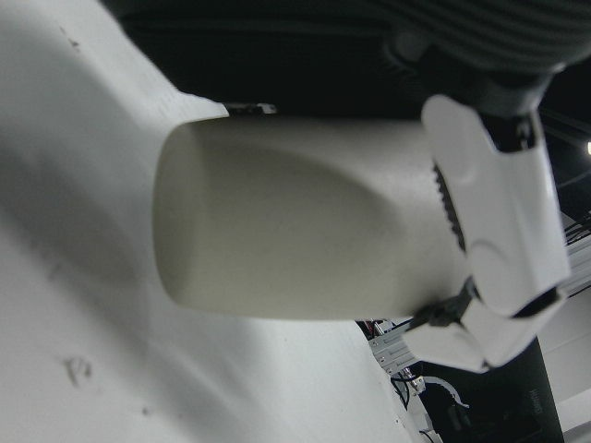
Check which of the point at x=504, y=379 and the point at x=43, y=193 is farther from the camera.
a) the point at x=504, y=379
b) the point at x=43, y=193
a)

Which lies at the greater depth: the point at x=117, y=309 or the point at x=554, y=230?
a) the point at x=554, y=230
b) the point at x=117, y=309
b)

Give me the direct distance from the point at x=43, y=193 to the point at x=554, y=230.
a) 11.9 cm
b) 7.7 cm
a)

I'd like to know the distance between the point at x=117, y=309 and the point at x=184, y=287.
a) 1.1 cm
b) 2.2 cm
b)

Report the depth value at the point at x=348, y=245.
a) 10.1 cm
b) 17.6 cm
a)

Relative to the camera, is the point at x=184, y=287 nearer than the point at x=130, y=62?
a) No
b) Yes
b)

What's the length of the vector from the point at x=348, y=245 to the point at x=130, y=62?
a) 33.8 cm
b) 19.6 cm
b)

